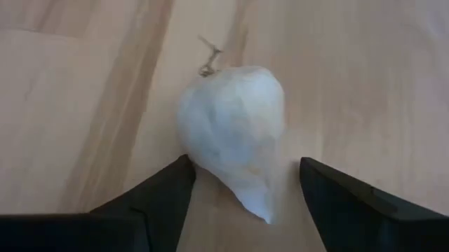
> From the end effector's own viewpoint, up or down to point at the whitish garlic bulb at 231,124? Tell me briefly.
It's up.
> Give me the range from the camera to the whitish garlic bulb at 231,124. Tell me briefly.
It's roughly 0.08 m from the lens.
